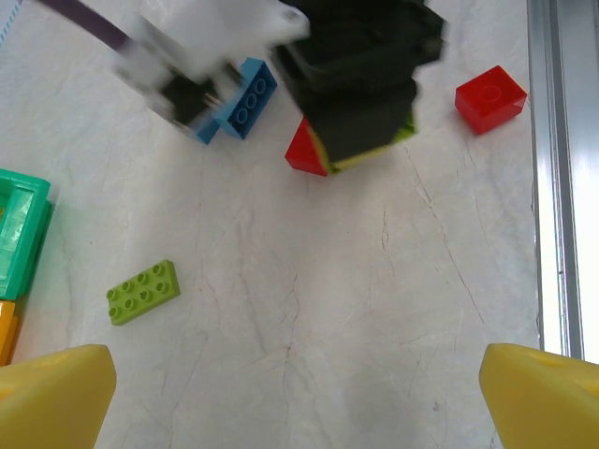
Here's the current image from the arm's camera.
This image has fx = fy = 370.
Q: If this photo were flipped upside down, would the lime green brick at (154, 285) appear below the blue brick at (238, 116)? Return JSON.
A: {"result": "no"}
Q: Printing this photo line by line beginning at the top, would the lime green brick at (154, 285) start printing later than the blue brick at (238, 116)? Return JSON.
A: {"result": "yes"}
